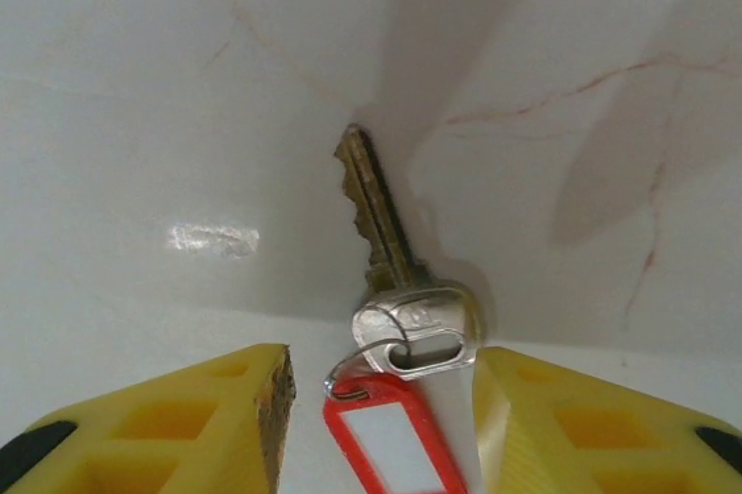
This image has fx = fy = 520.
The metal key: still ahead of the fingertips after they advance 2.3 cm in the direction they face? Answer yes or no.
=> no
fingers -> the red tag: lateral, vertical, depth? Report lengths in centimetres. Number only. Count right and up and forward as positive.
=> [+0.1, -2.6, +0.6]
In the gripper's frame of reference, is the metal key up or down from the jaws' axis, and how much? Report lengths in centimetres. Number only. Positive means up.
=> +0.6
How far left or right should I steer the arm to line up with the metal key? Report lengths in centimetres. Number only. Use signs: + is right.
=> +0.8
